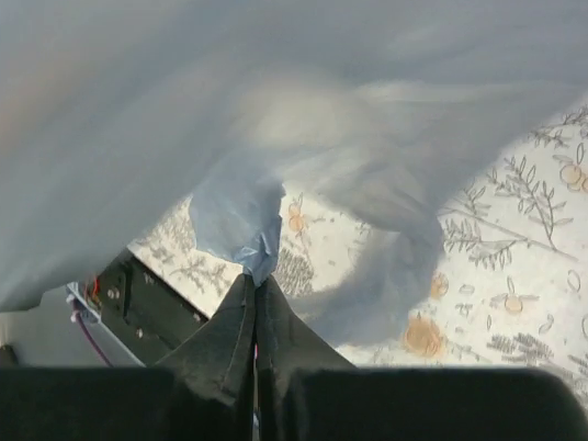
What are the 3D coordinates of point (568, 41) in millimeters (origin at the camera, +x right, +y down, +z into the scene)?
(121, -79, 217)

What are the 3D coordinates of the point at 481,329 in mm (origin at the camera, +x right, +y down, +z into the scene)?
(109, 64, 285)

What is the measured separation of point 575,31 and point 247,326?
0.206m

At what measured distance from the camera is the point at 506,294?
271 mm

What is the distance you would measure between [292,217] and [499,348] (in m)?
0.159

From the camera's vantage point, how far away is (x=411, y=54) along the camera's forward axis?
0.729 ft

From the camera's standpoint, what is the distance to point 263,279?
13.3cm

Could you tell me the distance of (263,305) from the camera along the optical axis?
0.362ft

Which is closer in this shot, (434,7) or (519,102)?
(434,7)

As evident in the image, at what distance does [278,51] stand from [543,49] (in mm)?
120

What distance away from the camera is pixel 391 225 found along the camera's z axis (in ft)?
0.955

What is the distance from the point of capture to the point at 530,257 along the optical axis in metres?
0.259

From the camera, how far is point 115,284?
0.529 metres

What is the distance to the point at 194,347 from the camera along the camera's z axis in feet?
0.283

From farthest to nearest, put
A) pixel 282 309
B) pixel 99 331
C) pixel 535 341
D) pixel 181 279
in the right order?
pixel 99 331, pixel 181 279, pixel 535 341, pixel 282 309

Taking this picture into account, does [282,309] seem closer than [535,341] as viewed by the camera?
Yes

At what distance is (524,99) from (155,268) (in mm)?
366

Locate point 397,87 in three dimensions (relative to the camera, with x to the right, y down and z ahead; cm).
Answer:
(4.8, -6.3, 22.9)

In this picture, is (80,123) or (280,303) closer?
(280,303)

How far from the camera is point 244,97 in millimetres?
226

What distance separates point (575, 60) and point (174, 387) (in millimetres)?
246

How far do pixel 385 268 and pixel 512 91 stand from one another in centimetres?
12.8

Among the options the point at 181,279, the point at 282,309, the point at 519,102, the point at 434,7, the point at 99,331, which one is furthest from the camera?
the point at 99,331
